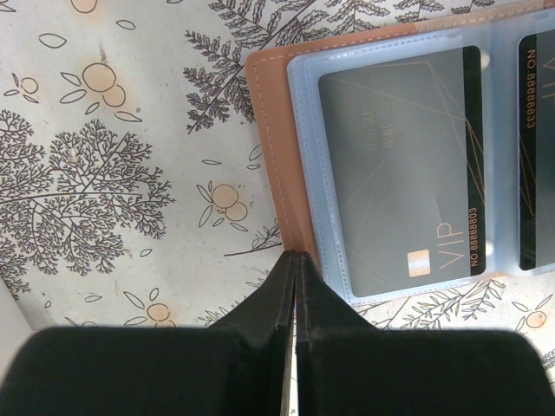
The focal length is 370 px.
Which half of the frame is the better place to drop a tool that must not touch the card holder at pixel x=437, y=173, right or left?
Left.

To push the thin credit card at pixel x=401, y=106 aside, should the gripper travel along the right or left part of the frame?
Right.

